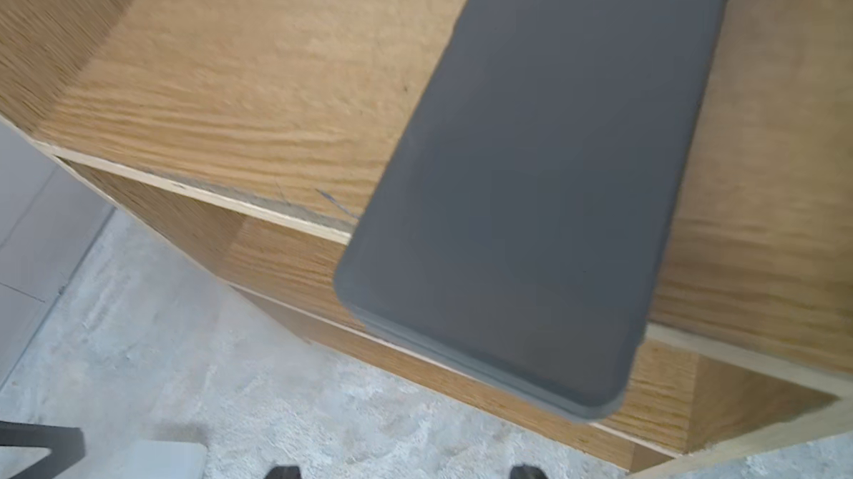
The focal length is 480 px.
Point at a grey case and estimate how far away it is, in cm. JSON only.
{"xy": [501, 257], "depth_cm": 11.4}
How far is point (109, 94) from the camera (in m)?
0.22
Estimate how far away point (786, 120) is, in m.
0.13
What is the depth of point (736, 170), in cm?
13.0
